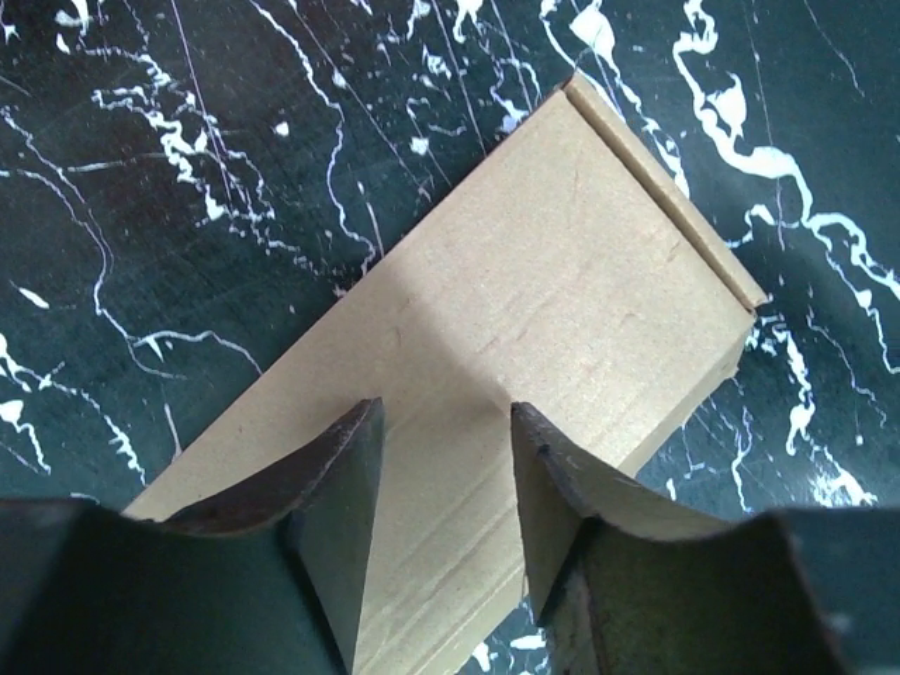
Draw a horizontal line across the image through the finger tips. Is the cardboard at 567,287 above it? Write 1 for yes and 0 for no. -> 1
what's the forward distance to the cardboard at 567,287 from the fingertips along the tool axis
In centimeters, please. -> About 3.3 cm
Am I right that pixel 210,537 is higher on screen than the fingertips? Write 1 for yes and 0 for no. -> 0
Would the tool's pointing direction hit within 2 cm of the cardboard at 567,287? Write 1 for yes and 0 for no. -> 0
